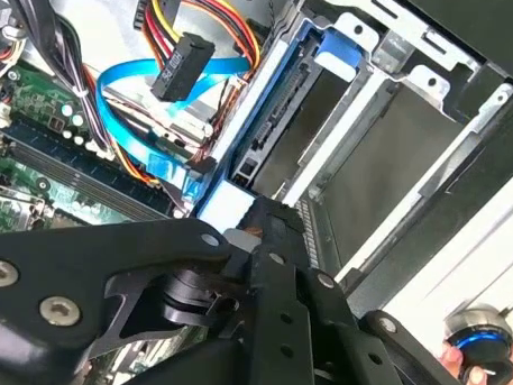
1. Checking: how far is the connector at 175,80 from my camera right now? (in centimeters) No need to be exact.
The connector at 175,80 sits 15 cm from the camera.
